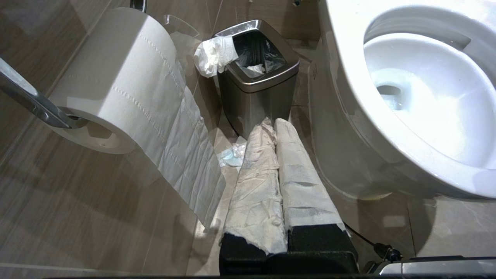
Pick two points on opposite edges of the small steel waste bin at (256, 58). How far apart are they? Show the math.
True size ≈ 27.5 cm
Endpoints: (250, 20), (266, 116)
Apparent size = √((266 − 250)² + (116 − 20)²) = 97 px
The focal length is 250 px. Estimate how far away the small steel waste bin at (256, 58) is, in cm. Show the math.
Distance from the camera = focal length × true size ÷ apparent size = 250 × 27.5 ÷ 97 = 70.9 cm
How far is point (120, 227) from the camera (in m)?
0.352
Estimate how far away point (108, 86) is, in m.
0.170
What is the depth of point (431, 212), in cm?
72.1
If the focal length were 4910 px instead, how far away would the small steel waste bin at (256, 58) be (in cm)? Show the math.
Distance from the camera = focal length × true size ÷ apparent size = 4910 × 27.5 ÷ 97 = 1392.0 cm
